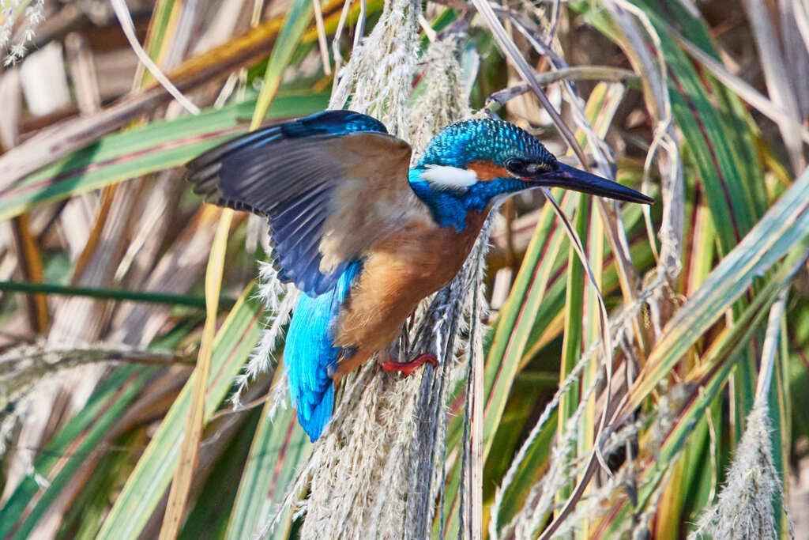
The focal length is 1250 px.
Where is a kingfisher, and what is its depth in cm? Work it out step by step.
Pixel: (371, 227)
Edge pixels: (277, 272), (543, 145)
Apparent size = sqrt((543 - 277)^2 + (272 - 145)^2) = 295 px
Physical size ≈ 9.7 cm
Depth = focal length * physical size / apparent size = 1250 * 9.7 / 295 = 41.1 cm
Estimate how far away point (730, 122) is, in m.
0.521
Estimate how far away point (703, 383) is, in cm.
45.4
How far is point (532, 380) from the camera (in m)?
0.530
